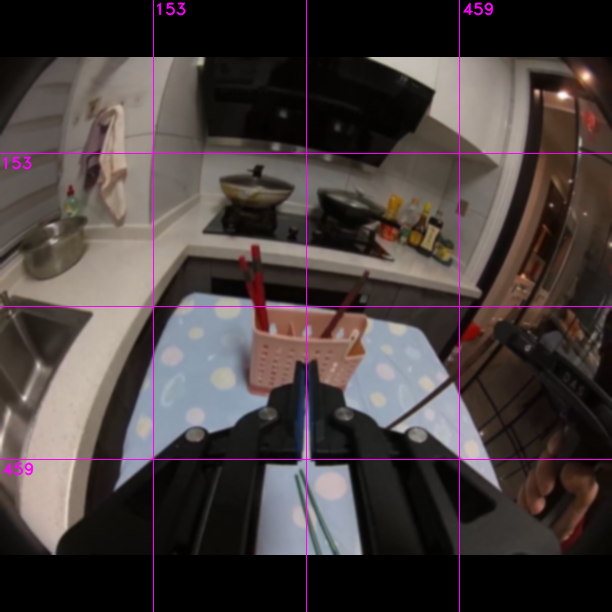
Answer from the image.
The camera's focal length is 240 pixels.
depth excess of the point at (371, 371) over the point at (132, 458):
27.1 cm
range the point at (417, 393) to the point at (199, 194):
126.7 cm
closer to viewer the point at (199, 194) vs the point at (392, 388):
The point at (392, 388)
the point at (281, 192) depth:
82.9 cm
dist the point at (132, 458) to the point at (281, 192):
90.9 cm
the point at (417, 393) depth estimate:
45.3 cm
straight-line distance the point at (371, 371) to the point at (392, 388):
6.1 cm
